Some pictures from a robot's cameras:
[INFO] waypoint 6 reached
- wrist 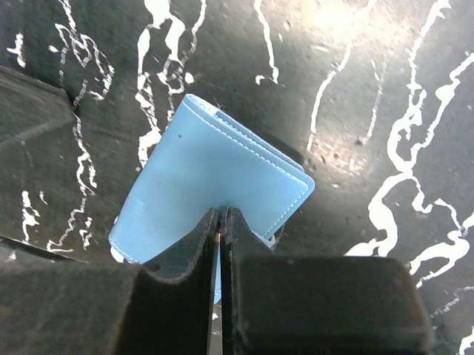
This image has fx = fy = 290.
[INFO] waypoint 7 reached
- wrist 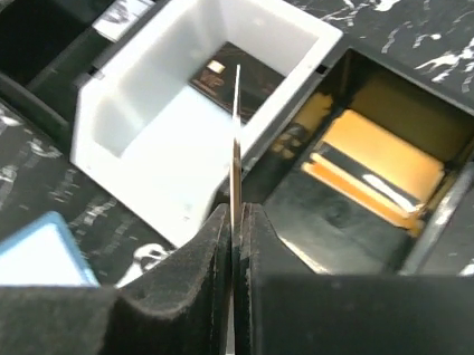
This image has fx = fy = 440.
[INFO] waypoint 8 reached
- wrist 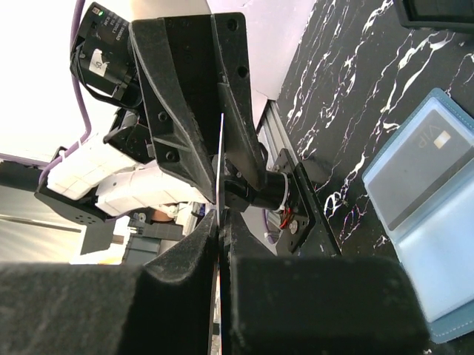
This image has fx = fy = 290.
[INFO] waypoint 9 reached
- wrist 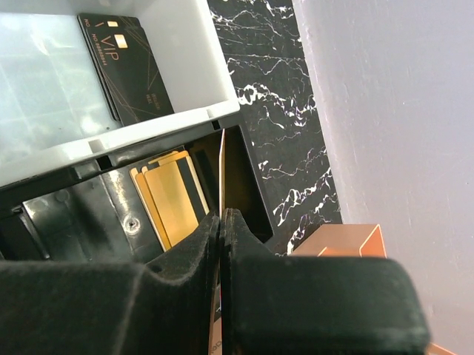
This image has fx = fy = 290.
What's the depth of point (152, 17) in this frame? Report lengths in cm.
24.8 cm

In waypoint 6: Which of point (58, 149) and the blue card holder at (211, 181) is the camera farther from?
point (58, 149)

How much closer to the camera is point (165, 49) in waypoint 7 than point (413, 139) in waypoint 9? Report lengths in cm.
12.0 cm

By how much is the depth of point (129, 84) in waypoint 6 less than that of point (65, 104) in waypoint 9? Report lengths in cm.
6.3 cm

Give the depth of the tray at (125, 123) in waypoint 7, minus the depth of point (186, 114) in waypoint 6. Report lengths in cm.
21.3 cm

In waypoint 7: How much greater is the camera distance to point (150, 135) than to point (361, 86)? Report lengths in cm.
5.8 cm

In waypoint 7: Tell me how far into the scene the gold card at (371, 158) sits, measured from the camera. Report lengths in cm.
33.4 cm

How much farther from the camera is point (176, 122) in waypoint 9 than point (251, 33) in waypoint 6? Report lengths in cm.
5.8 cm

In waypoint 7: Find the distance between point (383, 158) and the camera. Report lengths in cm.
33.3 cm

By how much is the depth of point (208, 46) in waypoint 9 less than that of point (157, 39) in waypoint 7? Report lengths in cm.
9.2 cm

